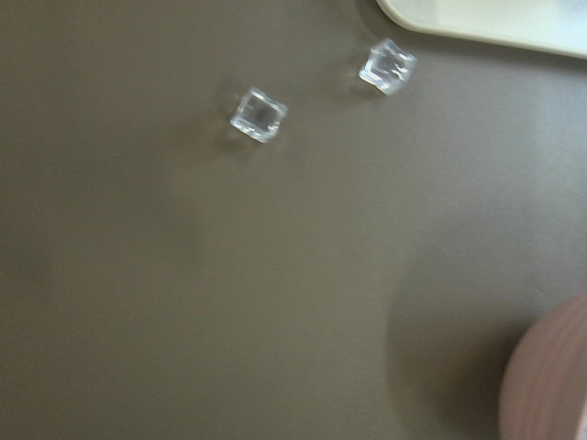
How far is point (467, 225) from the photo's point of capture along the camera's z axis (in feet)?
1.04

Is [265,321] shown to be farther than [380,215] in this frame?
No

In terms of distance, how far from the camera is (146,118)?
10.08 inches

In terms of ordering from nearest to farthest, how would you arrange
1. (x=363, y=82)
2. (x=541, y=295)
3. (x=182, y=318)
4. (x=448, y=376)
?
(x=182, y=318) → (x=363, y=82) → (x=448, y=376) → (x=541, y=295)

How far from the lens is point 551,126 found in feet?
1.11

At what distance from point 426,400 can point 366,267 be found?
0.11 meters

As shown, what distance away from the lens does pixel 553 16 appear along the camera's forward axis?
1.075 ft

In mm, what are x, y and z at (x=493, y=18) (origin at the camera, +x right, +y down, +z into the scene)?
(145, -148, 313)

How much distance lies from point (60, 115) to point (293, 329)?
193 millimetres

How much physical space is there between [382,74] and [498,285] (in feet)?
0.59

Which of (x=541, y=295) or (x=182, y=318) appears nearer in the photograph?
(x=182, y=318)

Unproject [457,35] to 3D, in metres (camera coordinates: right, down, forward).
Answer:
(0.116, -0.133, 0.307)

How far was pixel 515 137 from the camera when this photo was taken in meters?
0.33

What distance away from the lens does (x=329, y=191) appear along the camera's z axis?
0.29 m

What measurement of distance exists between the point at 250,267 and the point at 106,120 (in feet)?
0.41

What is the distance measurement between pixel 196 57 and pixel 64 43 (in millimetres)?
75

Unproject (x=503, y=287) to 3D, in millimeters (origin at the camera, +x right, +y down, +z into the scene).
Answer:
(159, 53, 327)

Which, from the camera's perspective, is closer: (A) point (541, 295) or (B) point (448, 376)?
(B) point (448, 376)

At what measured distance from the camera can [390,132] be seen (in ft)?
0.98

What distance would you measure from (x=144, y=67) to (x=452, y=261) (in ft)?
0.82

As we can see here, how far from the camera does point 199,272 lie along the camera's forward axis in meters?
0.27

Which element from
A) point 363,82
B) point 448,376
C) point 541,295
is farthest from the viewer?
point 541,295

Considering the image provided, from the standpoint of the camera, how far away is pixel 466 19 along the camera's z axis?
30.6cm
